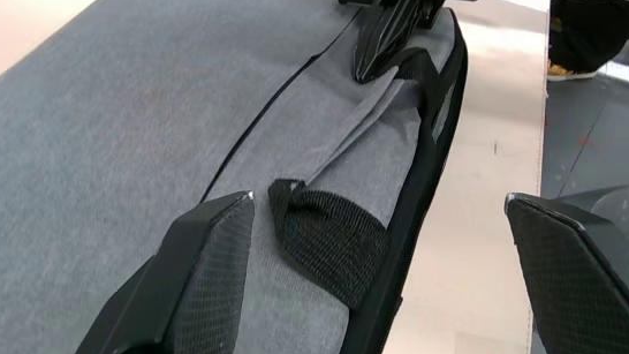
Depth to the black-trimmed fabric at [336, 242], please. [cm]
20.8 centimeters

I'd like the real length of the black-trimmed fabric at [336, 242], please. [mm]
63 millimeters

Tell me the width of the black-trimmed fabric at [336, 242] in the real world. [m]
0.038 meters

